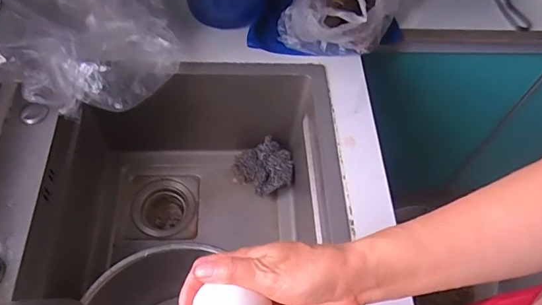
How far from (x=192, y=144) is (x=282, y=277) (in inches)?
21.14

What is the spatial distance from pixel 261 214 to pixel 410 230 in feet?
1.51

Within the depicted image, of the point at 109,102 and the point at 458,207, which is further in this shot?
the point at 109,102

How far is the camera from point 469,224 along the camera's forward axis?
1.015ft

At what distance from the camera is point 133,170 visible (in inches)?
31.22

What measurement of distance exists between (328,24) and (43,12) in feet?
1.26

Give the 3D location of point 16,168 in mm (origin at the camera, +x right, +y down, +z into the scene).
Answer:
(-334, 21, 568)

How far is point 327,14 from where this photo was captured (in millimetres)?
643

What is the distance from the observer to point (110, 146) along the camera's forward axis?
778 mm

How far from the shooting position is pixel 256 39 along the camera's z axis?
0.70 m

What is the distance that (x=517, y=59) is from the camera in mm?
910

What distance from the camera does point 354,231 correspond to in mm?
539

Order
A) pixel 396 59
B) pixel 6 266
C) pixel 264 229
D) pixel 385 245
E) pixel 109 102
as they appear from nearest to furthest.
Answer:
pixel 385 245 → pixel 6 266 → pixel 109 102 → pixel 264 229 → pixel 396 59

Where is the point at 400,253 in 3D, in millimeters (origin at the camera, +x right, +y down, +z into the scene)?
(91, 71, 306)

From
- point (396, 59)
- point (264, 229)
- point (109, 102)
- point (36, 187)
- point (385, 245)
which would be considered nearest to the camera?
point (385, 245)

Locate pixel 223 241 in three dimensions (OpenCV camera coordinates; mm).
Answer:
(-81, 151, 737)

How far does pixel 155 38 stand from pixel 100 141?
23.3 centimetres

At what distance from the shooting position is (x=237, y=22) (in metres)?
0.73

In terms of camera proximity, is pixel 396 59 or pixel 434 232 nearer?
pixel 434 232

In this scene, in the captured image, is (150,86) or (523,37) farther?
(523,37)

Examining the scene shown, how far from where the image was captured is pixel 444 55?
87.7 centimetres

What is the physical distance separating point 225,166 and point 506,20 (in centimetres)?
57.8

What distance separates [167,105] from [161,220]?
0.738 feet
